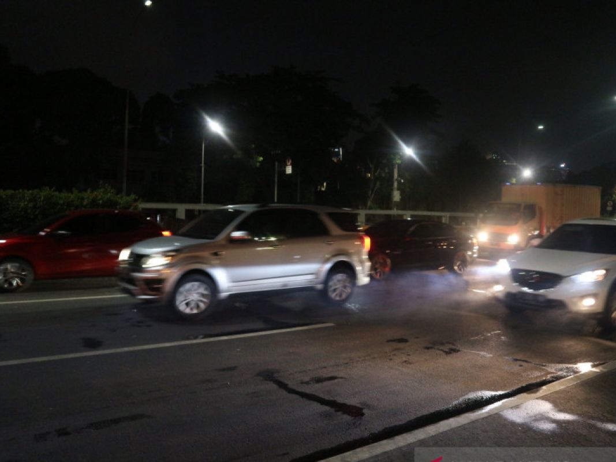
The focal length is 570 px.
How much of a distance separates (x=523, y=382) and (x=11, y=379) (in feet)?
17.3

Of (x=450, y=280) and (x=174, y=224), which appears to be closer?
(x=450, y=280)

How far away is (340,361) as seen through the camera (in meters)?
6.72

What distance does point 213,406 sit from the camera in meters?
5.14

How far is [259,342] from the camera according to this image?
7.54 m

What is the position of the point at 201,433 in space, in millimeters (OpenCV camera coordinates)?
(-844, 1604, 4506)

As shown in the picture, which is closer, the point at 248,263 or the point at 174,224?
the point at 248,263

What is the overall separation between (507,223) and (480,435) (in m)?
17.3

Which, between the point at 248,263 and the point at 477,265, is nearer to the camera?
the point at 248,263

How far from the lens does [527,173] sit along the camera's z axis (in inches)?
1708

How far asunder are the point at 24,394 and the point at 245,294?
4.22 metres

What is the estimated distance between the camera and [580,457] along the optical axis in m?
4.20

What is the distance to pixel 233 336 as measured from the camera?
306 inches

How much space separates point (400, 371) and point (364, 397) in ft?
3.40

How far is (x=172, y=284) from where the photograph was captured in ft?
27.7

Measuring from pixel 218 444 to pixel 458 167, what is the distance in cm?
5490

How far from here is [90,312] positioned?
9.26 meters

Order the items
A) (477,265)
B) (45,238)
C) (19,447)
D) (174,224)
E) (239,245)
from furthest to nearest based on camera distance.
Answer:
(174,224), (477,265), (45,238), (239,245), (19,447)

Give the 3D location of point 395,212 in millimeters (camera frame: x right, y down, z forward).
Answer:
(4630, -990, 30051)

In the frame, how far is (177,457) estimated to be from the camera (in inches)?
161

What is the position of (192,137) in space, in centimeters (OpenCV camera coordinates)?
(-1059, -860, 5228)

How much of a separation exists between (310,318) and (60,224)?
5741mm

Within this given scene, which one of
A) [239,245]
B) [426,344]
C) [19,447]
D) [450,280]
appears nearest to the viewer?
[19,447]
